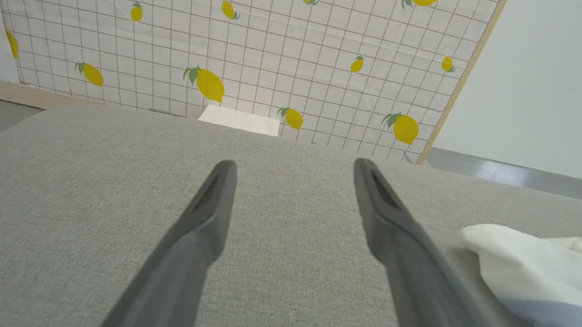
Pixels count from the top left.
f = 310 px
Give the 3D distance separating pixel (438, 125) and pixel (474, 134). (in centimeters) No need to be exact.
35 centimeters
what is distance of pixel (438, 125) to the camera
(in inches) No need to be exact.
37 inches
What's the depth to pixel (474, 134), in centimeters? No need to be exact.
117 centimeters
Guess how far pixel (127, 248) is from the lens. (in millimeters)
219 millimeters
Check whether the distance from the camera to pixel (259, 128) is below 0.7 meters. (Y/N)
N
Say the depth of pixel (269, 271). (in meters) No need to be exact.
0.23 meters
